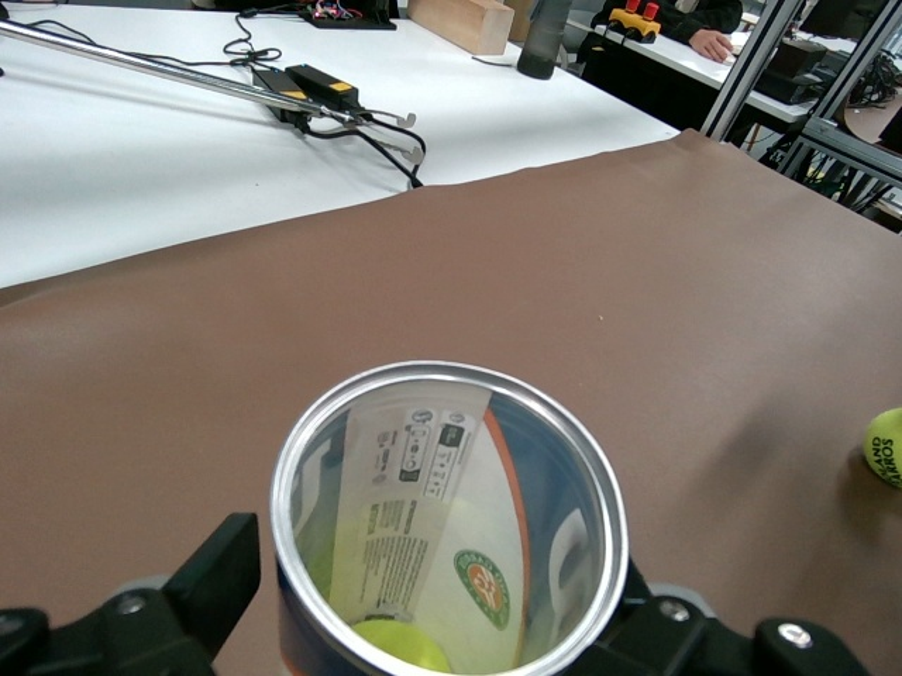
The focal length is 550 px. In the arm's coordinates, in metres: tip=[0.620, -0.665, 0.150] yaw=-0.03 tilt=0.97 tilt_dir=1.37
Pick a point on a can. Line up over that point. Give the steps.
Can: at (448, 520)
Spot straight below the gripper: (387, 641)
Offset right in the image ≈ 0.010 m
Offset up in the image ≈ 0.017 m
Image right, in the arm's axes = (cos(yaw), sin(yaw)) = (cos(-0.03), sin(-0.03)) = (1.000, -0.030)
Image up, in the arm's axes = (-sin(yaw), cos(yaw)) = (0.030, 1.000)
Move = offset right × image right + offset up × image up = 0.010 × (1.000, -0.030) + 0.017 × (0.030, 1.000) = (0.011, 0.017) m
Goal = tip + move = (0.620, -0.665) + (0.011, 0.017) = (0.631, -0.648) m
Length of the move = √(0.011² + 0.017²) = 0.02025 m
Lined up already (within 0.02 m)? 0.02025 ≥ 0.02, so no
